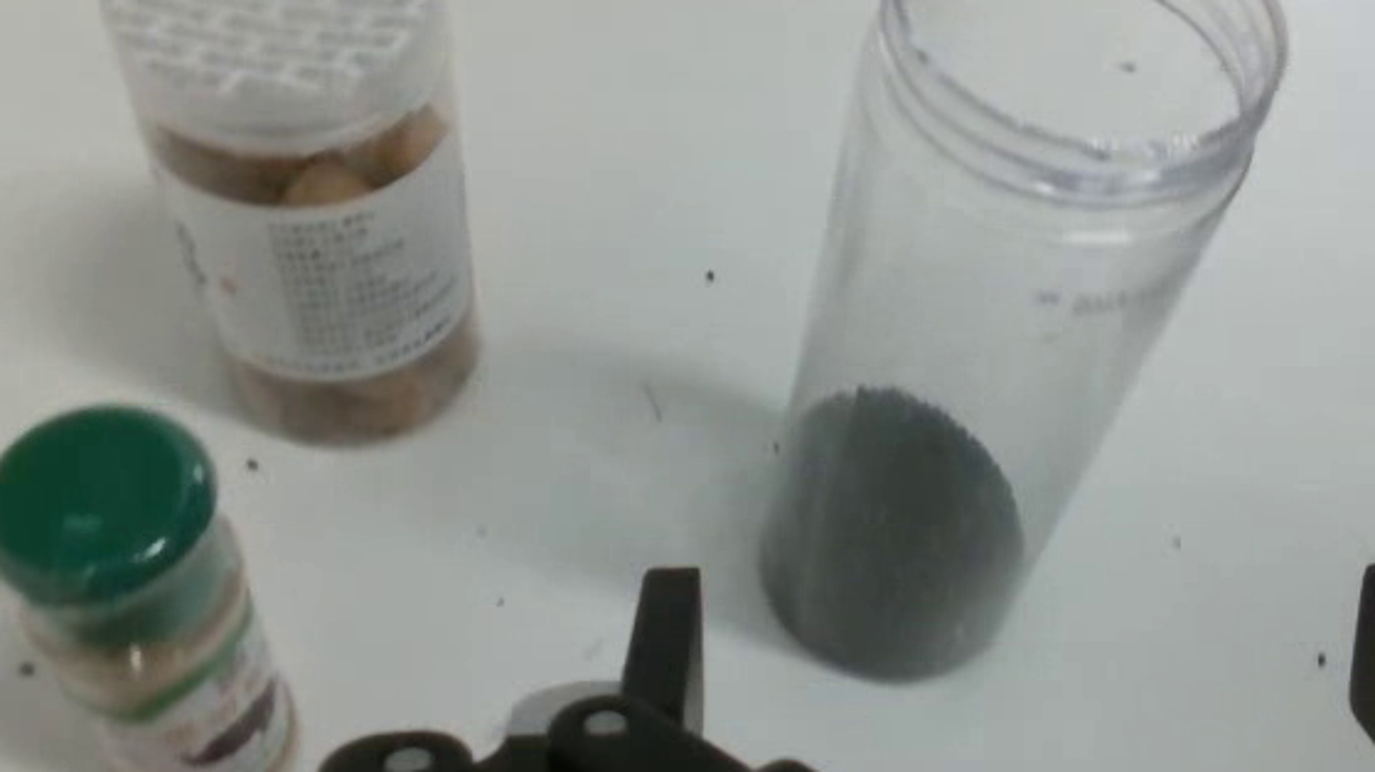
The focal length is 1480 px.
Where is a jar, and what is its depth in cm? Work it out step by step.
Location: (1022, 276)
Endpoints: (827, 225), (1156, 334)
Apparent size = √((1156 − 827)² + (334 − 225)²) = 347 px
Real size ≈ 5.9 cm
Depth = focal length × real size / apparent size = 1480 × 5.9 / 347 = 25.2 cm
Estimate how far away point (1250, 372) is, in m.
0.416
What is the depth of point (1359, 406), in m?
0.413
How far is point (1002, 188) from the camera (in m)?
0.216
